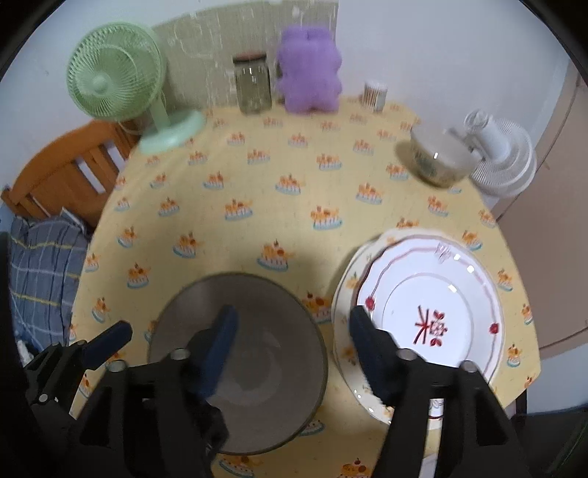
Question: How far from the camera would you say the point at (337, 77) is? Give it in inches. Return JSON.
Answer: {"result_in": 14.7}

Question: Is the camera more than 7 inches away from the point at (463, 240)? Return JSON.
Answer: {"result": true}

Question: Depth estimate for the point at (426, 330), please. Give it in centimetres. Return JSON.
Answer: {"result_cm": 18.7}

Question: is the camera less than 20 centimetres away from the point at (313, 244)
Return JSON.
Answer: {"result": false}

